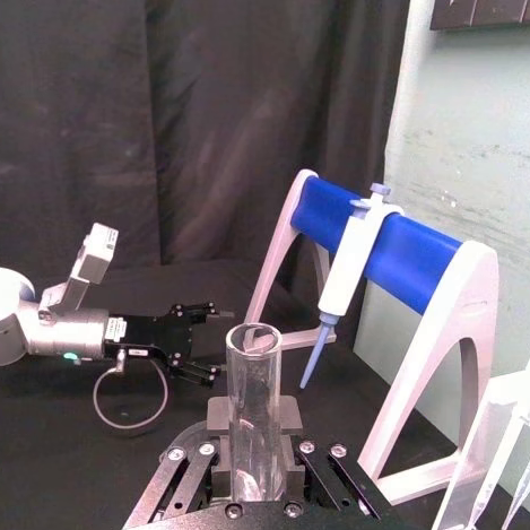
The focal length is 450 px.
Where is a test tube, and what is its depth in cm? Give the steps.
Location: (253, 344)
Opposite edges: (230, 412), (278, 411)
Span in the image = sqrt((278 - 230)^2 + (412 - 411)^2) = 48 px
True span ≈ 1.5 cm
Depth = focal length * true span / span in the image = 450 * 1.5 / 48 = 14.1 cm
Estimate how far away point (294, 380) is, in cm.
63.2
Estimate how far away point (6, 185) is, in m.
0.79
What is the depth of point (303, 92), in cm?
87.2
